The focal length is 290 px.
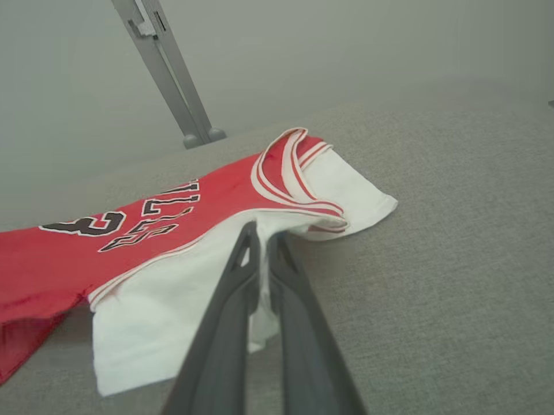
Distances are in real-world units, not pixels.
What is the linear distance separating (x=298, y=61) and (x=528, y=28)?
1.642 feet

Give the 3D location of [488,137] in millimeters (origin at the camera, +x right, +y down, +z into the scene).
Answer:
(221, -74, 313)

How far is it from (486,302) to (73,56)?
2.466 ft

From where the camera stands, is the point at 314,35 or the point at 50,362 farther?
the point at 314,35

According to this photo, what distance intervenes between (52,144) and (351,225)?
77.7cm

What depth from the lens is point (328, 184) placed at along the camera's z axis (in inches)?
11.65

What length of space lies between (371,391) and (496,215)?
6.91 inches

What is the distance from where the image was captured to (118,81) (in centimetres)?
58.7

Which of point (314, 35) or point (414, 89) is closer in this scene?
point (414, 89)

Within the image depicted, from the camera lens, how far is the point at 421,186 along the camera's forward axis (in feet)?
0.92

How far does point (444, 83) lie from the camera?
16.04 inches

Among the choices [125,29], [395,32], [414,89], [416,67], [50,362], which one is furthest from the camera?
[416,67]

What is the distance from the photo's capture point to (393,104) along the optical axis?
39.1cm

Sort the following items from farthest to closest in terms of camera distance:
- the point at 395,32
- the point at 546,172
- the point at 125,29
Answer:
the point at 395,32
the point at 125,29
the point at 546,172

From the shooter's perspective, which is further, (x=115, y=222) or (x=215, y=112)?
(x=215, y=112)

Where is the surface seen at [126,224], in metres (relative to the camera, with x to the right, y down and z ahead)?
(-0.153, 0.018, 0.277)

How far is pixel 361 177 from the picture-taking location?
0.961ft

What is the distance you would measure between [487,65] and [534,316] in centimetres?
69.8

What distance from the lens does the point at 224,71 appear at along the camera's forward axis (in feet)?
1.99

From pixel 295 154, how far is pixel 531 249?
21.6 centimetres

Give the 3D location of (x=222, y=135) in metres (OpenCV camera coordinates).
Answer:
(-0.138, -0.183, 0.711)

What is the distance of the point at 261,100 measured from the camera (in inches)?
26.20

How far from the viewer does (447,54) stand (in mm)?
644
